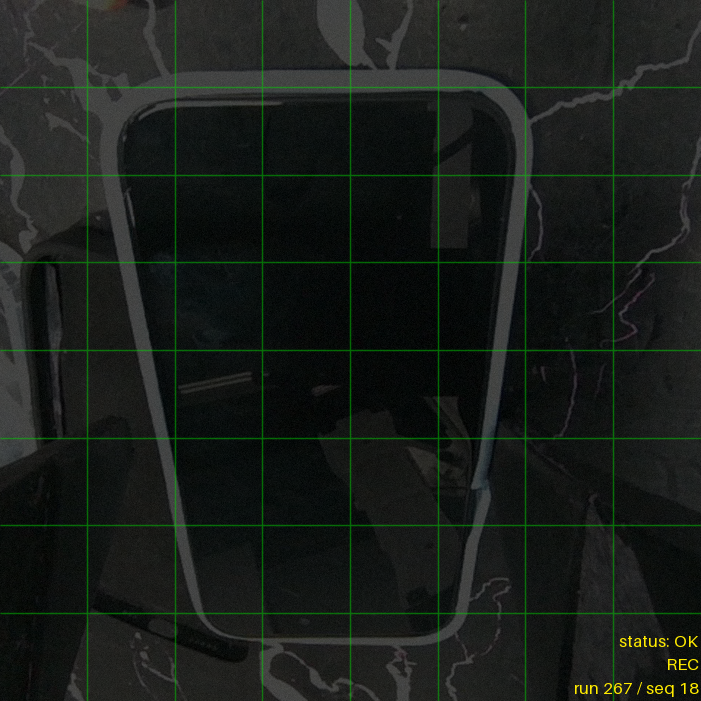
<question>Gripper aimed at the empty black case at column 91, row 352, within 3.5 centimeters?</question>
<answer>Nope.</answer>
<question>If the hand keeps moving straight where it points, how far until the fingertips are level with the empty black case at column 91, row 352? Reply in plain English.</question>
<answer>3.3 centimeters along the approach axis.</answer>
